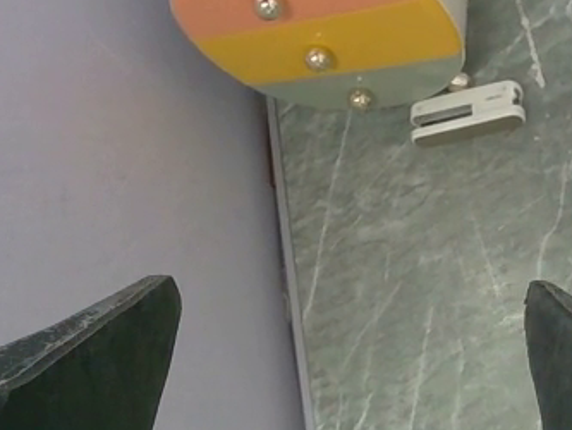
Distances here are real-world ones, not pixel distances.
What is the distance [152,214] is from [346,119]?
23.3 centimetres

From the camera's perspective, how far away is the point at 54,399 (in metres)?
0.108

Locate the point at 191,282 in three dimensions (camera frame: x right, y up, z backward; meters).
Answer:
(-0.078, -0.057, -0.583)

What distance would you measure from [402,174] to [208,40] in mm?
216

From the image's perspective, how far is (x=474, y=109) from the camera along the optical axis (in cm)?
58.6

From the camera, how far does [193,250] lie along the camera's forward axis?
0.601 metres

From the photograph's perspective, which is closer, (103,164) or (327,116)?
(103,164)

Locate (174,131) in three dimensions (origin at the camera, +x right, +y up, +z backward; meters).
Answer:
(-0.100, 0.076, -0.634)

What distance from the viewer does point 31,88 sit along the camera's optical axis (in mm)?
508

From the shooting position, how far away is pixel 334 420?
0.605 metres

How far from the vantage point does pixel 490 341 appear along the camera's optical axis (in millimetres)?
545

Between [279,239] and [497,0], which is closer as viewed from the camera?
[497,0]

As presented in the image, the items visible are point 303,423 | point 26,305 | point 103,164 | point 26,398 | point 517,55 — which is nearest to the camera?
point 26,398

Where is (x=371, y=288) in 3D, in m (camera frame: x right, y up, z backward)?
(0.080, -0.068, -0.622)

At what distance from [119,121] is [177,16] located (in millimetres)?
98

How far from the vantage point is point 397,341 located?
59.2 cm

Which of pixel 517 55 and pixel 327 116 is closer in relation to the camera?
pixel 517 55

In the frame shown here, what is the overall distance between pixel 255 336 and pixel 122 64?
0.269m

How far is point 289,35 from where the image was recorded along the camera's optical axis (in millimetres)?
544

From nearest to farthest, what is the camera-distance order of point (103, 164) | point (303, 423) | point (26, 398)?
1. point (26, 398)
2. point (103, 164)
3. point (303, 423)

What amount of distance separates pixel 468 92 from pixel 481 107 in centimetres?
2.2

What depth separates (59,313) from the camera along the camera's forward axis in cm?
46.3

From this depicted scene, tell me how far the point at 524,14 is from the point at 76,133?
413 mm
